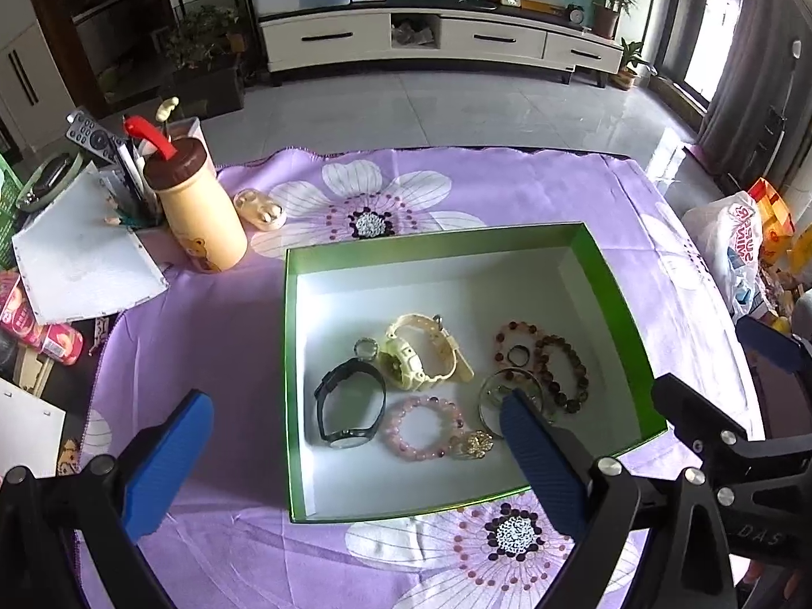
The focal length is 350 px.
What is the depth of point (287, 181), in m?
0.440
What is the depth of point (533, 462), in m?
0.082
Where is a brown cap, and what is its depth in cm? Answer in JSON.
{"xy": [164, 174], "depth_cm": 26.1}
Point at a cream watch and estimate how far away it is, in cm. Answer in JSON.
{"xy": [397, 358], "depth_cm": 25.9}
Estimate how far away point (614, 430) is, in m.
0.235
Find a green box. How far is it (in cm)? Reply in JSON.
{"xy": [544, 275], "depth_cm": 33.0}
